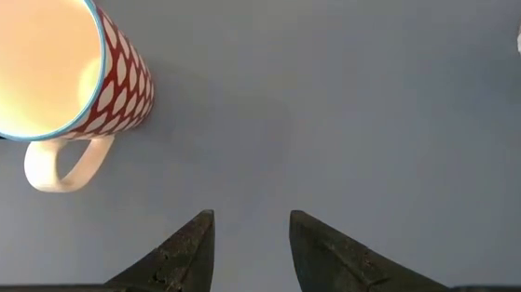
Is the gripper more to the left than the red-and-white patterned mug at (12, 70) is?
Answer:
No.
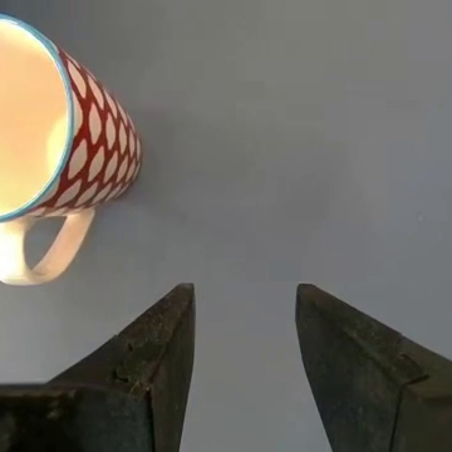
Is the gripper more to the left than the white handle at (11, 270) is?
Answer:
No.
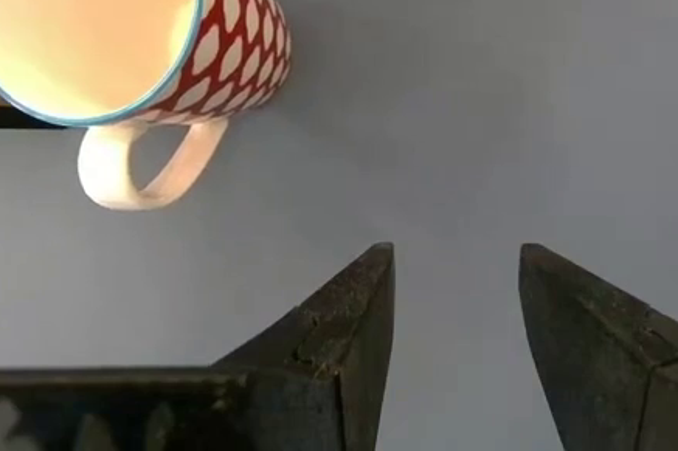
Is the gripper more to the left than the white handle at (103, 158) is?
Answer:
No.
